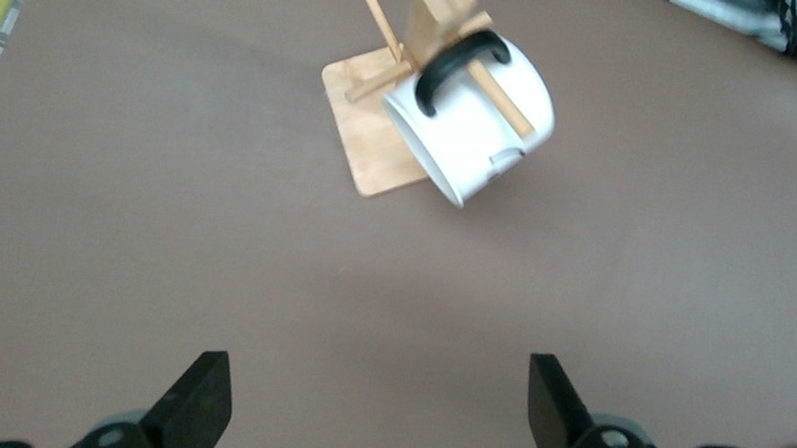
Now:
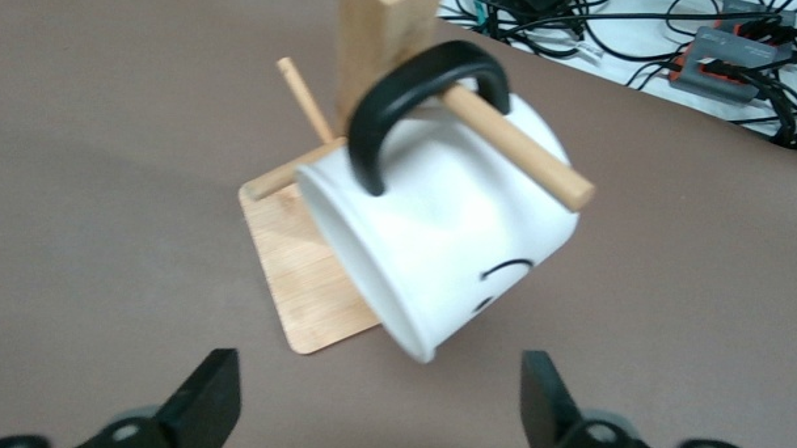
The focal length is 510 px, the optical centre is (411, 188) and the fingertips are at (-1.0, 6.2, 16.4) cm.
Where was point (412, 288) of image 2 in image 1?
[450, 167]
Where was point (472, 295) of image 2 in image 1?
[485, 171]
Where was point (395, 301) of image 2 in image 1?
[440, 173]
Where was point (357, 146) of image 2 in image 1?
[420, 91]
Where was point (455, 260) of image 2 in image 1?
[474, 151]
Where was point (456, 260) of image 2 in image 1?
[475, 151]
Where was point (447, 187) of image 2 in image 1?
[470, 112]
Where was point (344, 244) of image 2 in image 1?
[410, 137]
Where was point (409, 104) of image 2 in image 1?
[450, 70]
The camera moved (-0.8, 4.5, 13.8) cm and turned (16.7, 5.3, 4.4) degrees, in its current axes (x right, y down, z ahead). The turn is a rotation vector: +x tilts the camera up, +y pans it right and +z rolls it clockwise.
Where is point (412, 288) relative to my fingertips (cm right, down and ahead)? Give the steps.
Match in image 1: (450, 167)
Lens distortion: small
Corrected for the turn = (450, 167) rotated by (-16.7, -5.3, -4.4) degrees = (407, 317)
Shift in y = 317 − 288 = 29 px
Pixels from centre = 317 − 188 = 129 px
Depth = (focal length × move down − pixels from centre × move ahead) / shift = (510 × 4.5 − 129 × 13.8) / 29 = (2295 − 1780.2) / 29 = 514.8 / 29 = 17.8 cm
Right of the camera = (x − centre x) × depth / focal length = (412 − 411) × 17.8 / 510 = 0.0 cm
Down from the camera = (y − centre y) × depth / focal length = (288 − 188) × 17.8 / 510 = 3.5 cm
From the fingertips = (right, down, depth) − fingertips = (0.0, 3.5, 17.8) − (-1.0, 6.2, 16.4) = (1.0, -2.7, 1.4) cm
Between the fingers? no
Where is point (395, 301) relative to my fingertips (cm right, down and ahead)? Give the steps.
Match in image 1: (440, 173)
Lens distortion: small, but the parallax is too slight for a reliable depth
Depth by eye ≈ 18.9 cm
Right of the camera = (x − centre x) × depth / focal length = (395 − 411) × 18.9 / 510 = -0.6 cm
Down from the camera = (y − centre y) × depth / focal length = (301 − 188) × 18.9 / 510 = 4.2 cm
From the fingertips = (right, down, depth) − fingertips = (-0.6, 4.2, 18.9) − (-1.0, 6.2, 16.4) = (0.4, -2.0, 2.5) cm
Between the fingers? no
